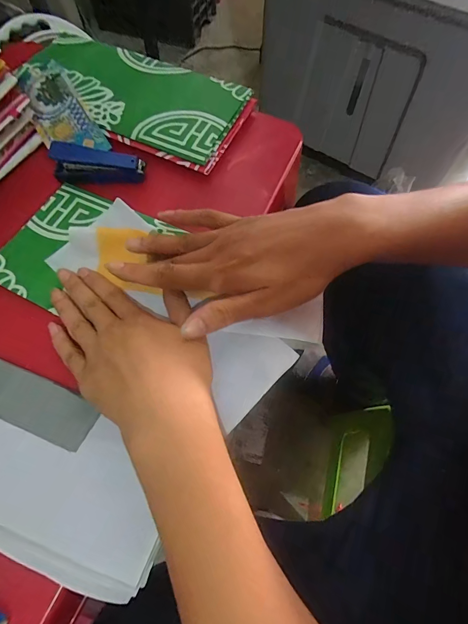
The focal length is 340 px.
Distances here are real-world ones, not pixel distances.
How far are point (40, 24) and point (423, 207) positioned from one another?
3.247 feet

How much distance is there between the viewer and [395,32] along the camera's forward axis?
663 mm

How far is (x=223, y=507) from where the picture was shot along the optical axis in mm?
196

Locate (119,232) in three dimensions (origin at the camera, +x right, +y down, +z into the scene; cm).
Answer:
(-10.7, -7.5, 32.0)

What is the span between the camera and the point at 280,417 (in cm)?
72.9

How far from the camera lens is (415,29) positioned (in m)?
0.65

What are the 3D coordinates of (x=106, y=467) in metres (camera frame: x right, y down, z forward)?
(-0.092, 0.112, 0.247)

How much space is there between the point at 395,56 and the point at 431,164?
0.45 metres

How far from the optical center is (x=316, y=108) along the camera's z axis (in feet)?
3.10

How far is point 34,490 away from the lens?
0.778ft

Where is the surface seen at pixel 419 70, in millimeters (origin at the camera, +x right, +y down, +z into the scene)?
(407, -528, 745)

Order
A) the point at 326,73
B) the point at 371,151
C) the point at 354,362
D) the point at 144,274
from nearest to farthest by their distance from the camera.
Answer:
the point at 144,274, the point at 354,362, the point at 326,73, the point at 371,151

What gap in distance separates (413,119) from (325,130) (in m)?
0.23

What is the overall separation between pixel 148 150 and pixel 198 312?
22.9cm

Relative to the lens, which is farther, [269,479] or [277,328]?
[269,479]

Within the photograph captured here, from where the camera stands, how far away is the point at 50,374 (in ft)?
0.93

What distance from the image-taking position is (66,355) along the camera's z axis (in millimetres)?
277

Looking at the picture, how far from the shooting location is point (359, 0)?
656 mm

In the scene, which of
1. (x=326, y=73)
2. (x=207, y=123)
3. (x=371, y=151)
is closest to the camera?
(x=207, y=123)

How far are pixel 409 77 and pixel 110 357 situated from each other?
91.0cm

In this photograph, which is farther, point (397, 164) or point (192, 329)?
point (397, 164)

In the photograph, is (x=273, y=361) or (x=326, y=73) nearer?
(x=273, y=361)

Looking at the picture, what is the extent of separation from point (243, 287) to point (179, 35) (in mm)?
1505
